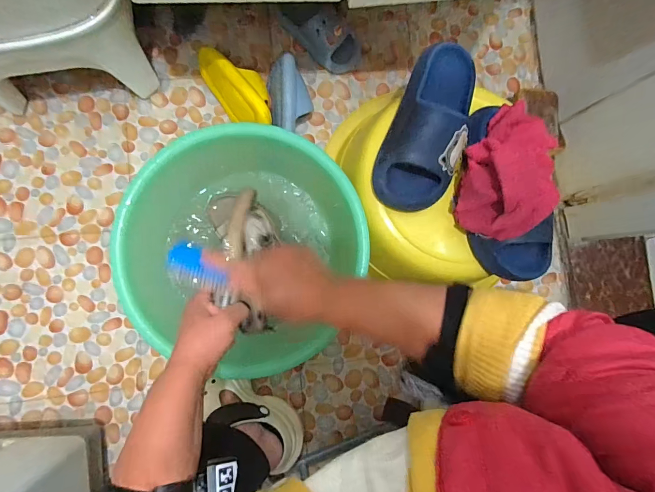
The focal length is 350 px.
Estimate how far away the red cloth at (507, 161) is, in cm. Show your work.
Edges: (506, 104), (506, 241)
Physical size across the line of sight ≈ 19.8 cm
Size in pixels = 241 − 104 = 137 px
Depth = focal length × physical size ÷ size in pixels = 350 × 19.8 ÷ 137 = 50.6 cm
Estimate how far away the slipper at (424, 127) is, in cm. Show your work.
Edges: (459, 44), (397, 210)
Physical size across the line of sight ≈ 26.5 cm
Size in pixels = √((459 − 397)² + (210 − 44)²) = 177 px
Depth = focal length × physical size ÷ size in pixels = 350 × 26.5 ÷ 177 = 52.4 cm
